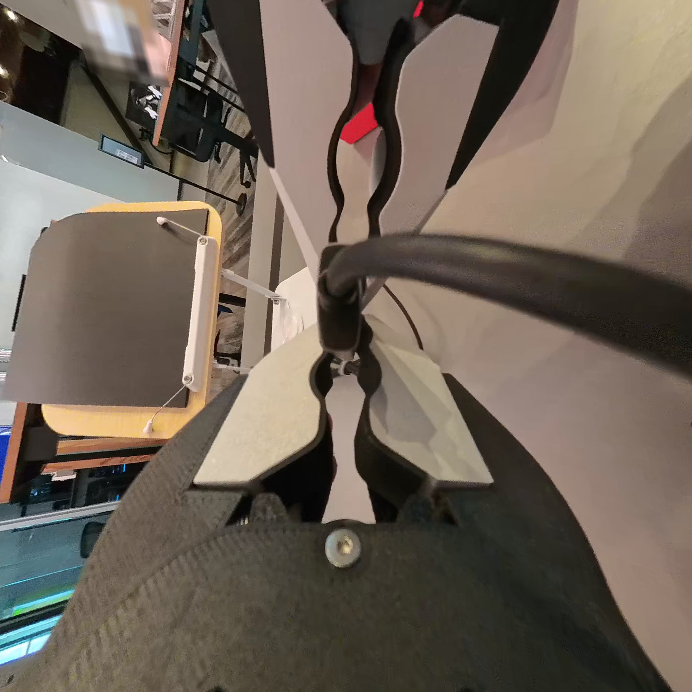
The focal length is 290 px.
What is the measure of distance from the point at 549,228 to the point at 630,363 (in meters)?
0.12

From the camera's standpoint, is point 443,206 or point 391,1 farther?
point 443,206

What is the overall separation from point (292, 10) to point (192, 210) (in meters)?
0.43

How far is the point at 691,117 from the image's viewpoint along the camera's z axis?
0.18m

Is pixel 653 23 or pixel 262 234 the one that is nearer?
pixel 653 23

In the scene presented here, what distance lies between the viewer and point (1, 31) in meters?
4.44

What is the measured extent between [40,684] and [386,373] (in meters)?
0.09

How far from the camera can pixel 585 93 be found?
0.730 ft

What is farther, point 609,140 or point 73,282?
point 73,282

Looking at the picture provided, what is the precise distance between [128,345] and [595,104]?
1.800 feet

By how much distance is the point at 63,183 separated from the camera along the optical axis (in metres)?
3.64

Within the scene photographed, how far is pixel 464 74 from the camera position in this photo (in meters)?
0.09

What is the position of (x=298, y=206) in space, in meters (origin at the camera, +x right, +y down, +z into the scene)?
(-0.017, -0.051, 0.106)

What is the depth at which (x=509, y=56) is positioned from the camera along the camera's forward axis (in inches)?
3.29

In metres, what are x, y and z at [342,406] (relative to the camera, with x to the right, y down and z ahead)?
(-0.005, 0.084, 0.405)

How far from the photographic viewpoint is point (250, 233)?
2877 mm

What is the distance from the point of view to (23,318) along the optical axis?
1.560 feet
